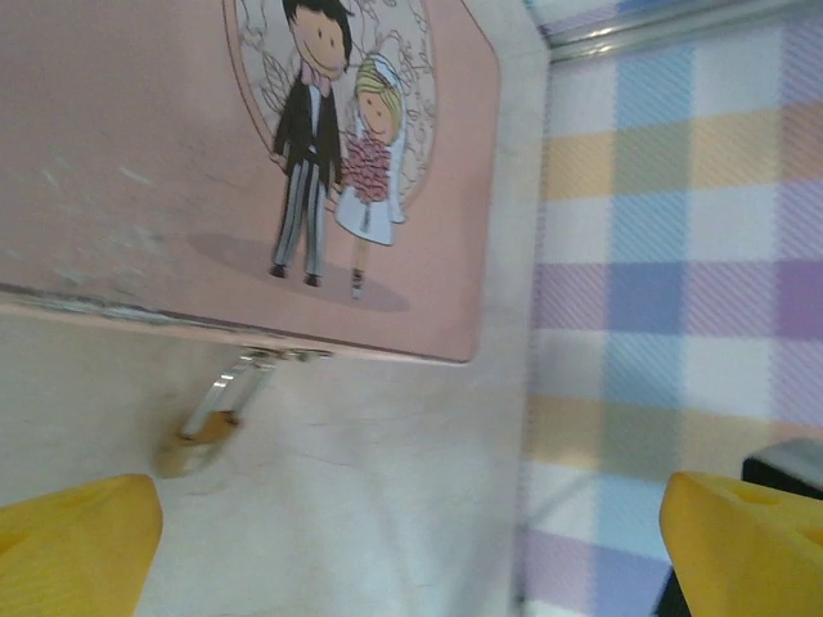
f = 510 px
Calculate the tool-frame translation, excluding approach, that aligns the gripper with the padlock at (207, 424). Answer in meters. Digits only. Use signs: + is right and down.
-0.081, 0.060
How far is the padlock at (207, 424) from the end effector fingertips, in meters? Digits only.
0.139
